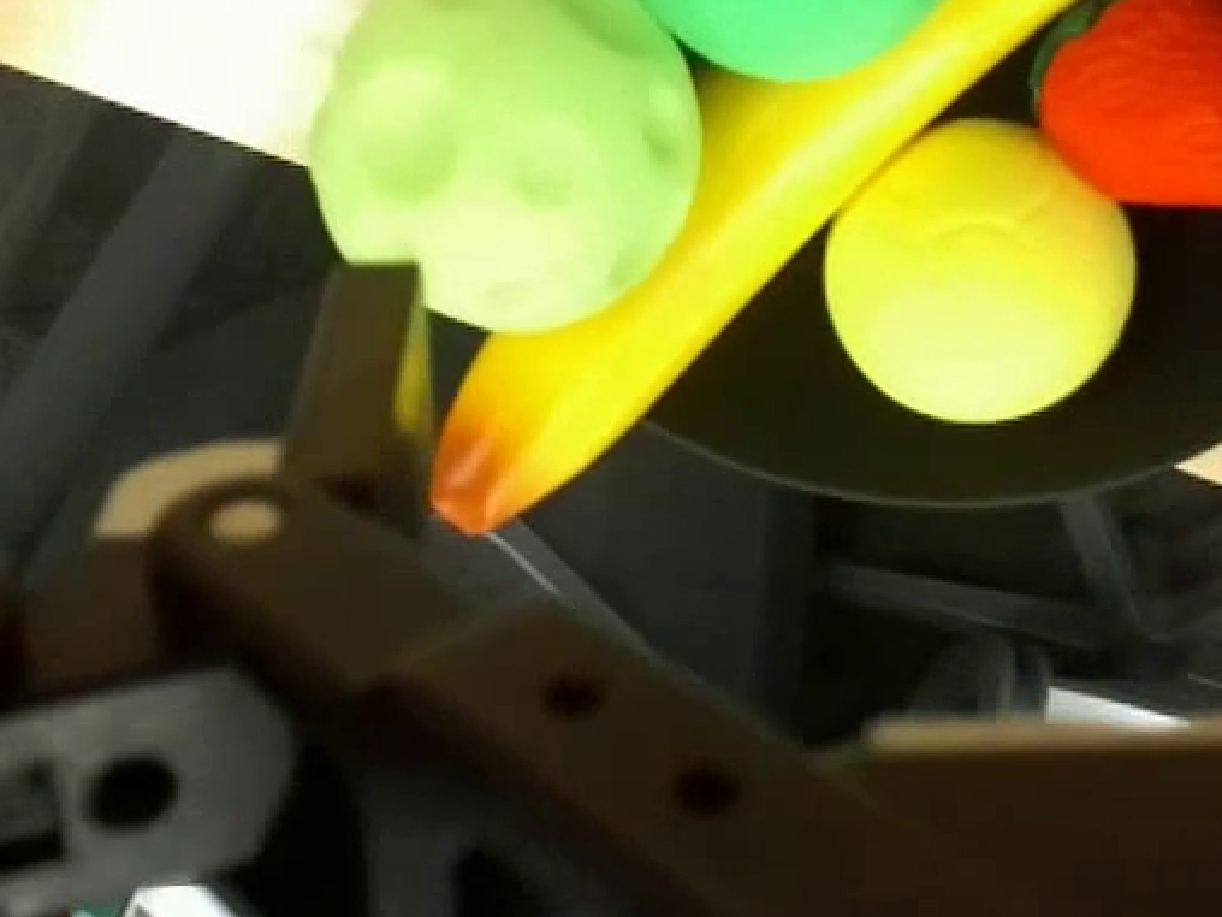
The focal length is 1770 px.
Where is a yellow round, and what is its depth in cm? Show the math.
Location: (975, 265)
Edges: (875, 384), (1079, 180)
Size in the image = √((1079 − 875)² + (384 − 180)²) = 288 px
Actual size ≈ 5.6 cm
Distance from the camera = focal length × actual size / size in the image = 1770 × 5.6 / 288 = 34.4 cm
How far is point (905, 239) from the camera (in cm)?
33.9
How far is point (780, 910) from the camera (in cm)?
7.2
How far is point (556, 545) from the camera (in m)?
0.994
